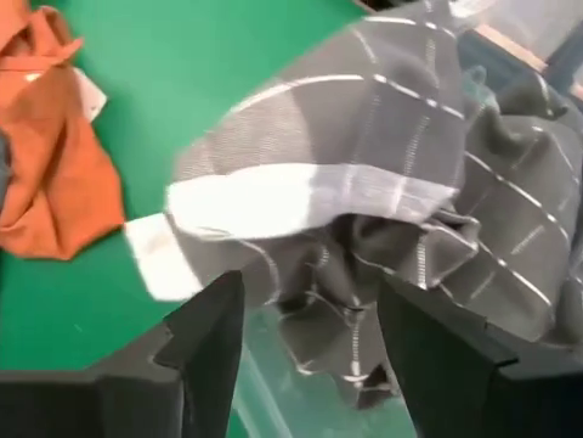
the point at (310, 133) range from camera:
0.12 m.
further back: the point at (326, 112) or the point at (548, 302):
The point at (548, 302).
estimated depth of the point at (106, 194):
0.33 m.
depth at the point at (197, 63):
0.35 m.
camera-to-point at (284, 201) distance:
0.13 m.
